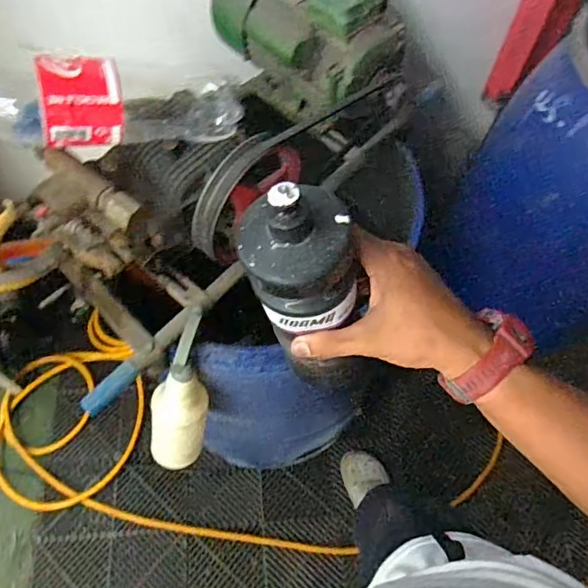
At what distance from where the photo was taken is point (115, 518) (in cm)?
139.6

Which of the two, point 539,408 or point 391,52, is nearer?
point 539,408

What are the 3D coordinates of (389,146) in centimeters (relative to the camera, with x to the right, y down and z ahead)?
(15.9, -24.7, 86.2)

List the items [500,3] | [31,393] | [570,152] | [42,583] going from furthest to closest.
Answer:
1. [31,393]
2. [42,583]
3. [500,3]
4. [570,152]

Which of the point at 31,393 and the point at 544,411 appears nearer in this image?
the point at 544,411

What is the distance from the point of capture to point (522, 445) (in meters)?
0.392

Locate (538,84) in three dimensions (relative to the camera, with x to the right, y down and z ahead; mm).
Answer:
(452, -387, 958)

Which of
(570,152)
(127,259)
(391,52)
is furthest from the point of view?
(570,152)

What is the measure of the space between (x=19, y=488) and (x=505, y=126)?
1.508 metres

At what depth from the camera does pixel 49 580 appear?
4.356 feet

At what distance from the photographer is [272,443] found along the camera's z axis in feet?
4.849

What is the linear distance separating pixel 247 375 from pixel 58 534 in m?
0.644

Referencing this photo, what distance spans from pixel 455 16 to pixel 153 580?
1.508 meters

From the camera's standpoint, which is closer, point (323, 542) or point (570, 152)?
point (570, 152)

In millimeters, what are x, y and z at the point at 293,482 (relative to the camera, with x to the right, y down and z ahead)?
(-2, 526, 1464)

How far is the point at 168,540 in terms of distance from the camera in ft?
4.562

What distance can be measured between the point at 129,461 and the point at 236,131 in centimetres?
110.7

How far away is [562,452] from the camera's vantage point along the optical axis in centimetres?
37.3

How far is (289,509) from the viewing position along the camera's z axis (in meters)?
1.442

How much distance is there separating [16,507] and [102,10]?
1263 millimetres

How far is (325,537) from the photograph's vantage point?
55.78 inches

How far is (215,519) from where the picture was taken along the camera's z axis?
1.420 meters

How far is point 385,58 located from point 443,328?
56.5cm
